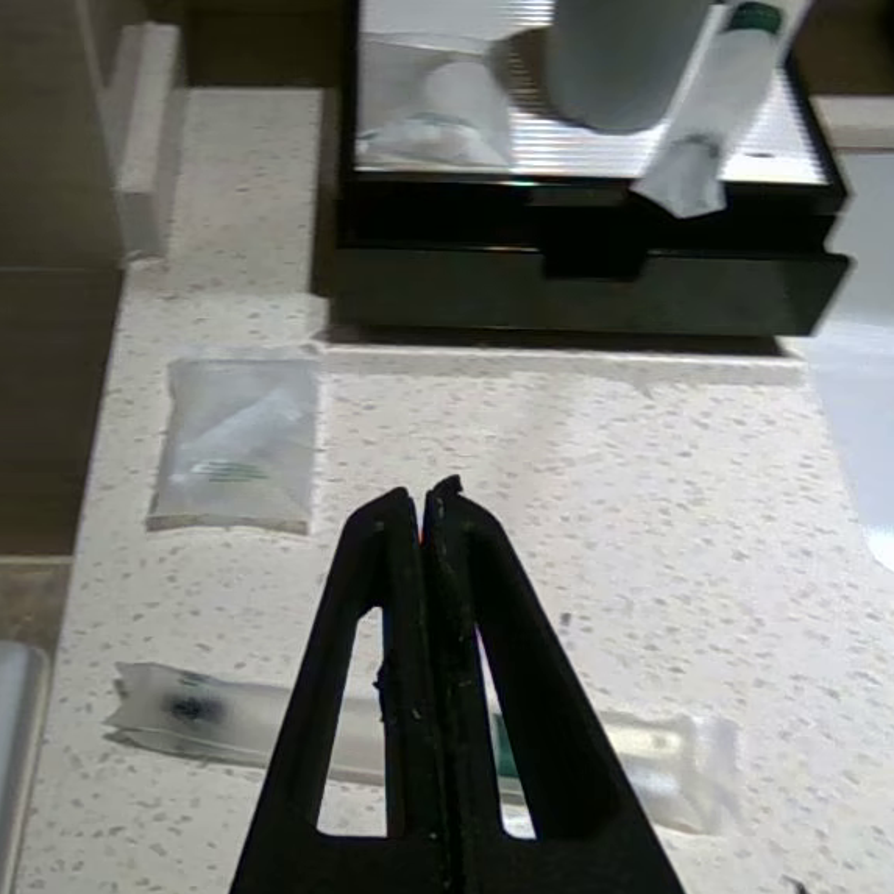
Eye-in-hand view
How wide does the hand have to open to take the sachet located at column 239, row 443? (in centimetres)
6.1

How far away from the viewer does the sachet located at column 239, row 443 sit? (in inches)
15.9

